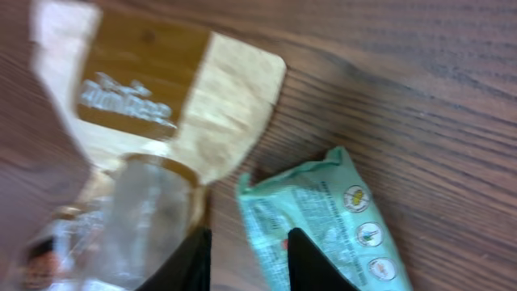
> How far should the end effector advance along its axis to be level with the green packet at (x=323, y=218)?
0.031 metres
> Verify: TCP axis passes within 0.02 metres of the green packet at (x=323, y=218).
nope
